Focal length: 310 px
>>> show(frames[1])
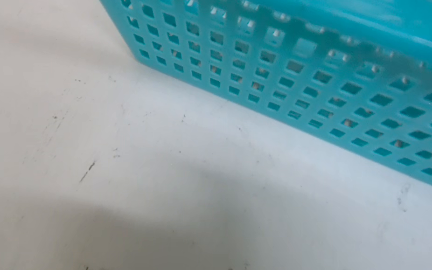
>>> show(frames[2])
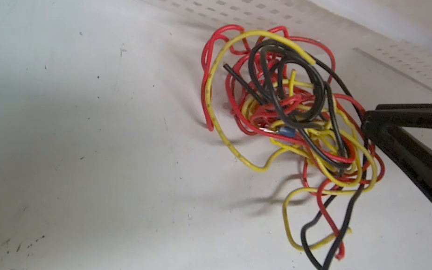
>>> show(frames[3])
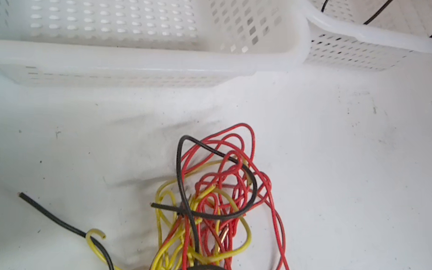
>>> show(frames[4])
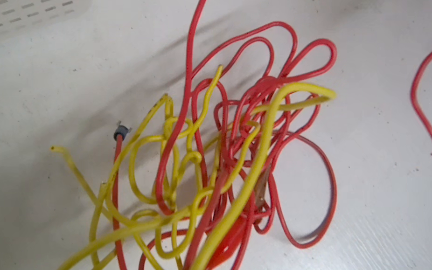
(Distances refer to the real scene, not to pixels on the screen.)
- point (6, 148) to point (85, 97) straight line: 0.06 metres
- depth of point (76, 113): 0.20 metres
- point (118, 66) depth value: 0.21 metres
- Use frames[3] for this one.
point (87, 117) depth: 0.26 metres
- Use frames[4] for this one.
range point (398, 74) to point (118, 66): 0.22 metres
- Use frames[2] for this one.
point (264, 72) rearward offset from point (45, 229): 0.03 metres
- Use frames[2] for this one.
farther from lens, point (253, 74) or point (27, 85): Point (253, 74)
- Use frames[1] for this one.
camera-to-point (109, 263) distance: 0.14 metres
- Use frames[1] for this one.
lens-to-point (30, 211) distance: 0.14 metres
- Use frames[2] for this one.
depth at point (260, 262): 0.22 metres
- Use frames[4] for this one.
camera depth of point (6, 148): 0.18 metres
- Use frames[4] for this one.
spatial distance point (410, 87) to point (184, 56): 0.19 metres
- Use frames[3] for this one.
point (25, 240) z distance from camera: 0.22 metres
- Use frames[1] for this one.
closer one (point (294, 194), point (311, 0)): Point (311, 0)
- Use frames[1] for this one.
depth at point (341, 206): 0.16 metres
